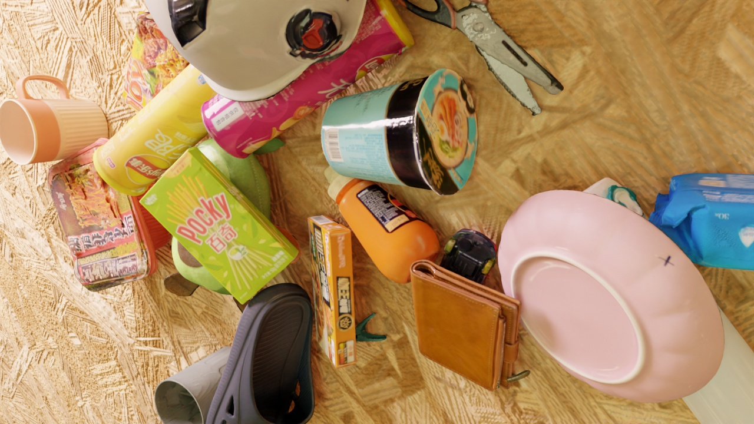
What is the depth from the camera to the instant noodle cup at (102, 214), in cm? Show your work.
Opposite edges: (70, 156), (138, 279)
Actual size across the view ~ 19.1 cm
Size in the image = sqrt((138 - 70)**2 + (279 - 156)**2) = 141 px
Focal length ~ 540 px
Depth = focal length * actual size / size in the image = 540 * 19.1 / 141 = 73.1 cm
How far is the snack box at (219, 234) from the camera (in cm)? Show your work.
Opposite edges: (164, 172), (271, 279)
Actual size across the view ~ 16.1 cm
Size in the image = sqrt((271 - 164)**2 + (279 - 172)**2) = 151 px
Depth = focal length * actual size / size in the image = 540 * 16.1 / 151 = 57.6 cm
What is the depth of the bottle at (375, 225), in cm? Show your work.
Opposite edges: (326, 168), (418, 260)
Actual size across the view ~ 13.4 cm
Size in the image = sqrt((418 - 326)**2 + (260 - 168)**2) = 130 px
Depth = focal length * actual size / size in the image = 540 * 13.4 / 130 = 55.7 cm
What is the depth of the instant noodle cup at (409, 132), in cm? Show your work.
Opposite edges: (320, 132), (477, 132)
Actual size across the view ~ 14.7 cm
Size in the image = 477 - 320 = 157 px
Depth = focal length * actual size / size in the image = 540 * 14.7 / 157 = 50.6 cm
